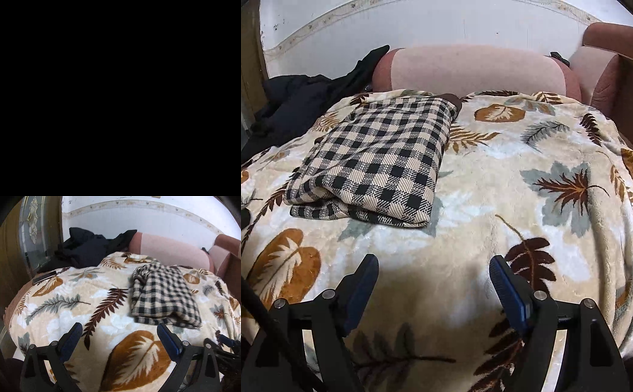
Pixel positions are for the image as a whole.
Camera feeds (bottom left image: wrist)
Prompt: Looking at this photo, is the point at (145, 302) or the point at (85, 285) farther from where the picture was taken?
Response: the point at (85, 285)

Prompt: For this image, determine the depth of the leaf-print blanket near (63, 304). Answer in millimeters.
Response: 228 mm

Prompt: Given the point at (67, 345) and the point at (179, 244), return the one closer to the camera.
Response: the point at (67, 345)

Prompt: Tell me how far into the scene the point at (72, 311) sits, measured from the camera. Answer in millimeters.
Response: 220 mm

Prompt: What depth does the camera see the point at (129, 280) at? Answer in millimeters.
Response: 374 mm

